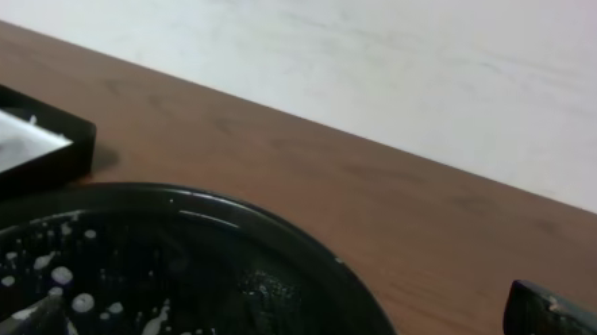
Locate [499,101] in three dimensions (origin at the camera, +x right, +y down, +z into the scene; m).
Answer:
(0.253, -0.083, 0.566)

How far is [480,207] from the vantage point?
20.64 inches

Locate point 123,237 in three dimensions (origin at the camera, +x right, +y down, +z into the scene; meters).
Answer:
(-0.142, 0.056, 0.348)

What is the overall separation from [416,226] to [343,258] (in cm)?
11.0

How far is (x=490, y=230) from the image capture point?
0.483m

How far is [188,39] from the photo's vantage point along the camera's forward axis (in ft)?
2.230

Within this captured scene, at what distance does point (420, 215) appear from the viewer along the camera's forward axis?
1.588 feet

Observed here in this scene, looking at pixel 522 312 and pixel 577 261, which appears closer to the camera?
pixel 522 312

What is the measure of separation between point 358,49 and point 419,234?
26.9 cm

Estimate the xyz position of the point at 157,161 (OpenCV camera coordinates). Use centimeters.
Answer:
(-15.8, -0.7, 48.1)

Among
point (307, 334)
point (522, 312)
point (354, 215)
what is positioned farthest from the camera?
point (354, 215)

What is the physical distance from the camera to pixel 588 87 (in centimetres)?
52.6

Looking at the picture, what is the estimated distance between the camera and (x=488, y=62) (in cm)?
55.0

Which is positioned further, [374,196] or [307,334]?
[374,196]

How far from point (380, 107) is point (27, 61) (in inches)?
21.94

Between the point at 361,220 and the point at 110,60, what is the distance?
540mm

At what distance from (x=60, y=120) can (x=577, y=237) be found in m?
0.585

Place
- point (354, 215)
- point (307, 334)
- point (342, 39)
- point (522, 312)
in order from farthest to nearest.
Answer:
1. point (342, 39)
2. point (354, 215)
3. point (307, 334)
4. point (522, 312)

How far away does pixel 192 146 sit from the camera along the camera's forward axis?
52.7cm

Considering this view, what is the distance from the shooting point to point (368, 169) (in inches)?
21.87

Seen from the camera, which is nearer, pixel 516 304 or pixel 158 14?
pixel 516 304

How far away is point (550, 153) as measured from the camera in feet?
1.868

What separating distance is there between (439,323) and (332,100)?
36.4 cm
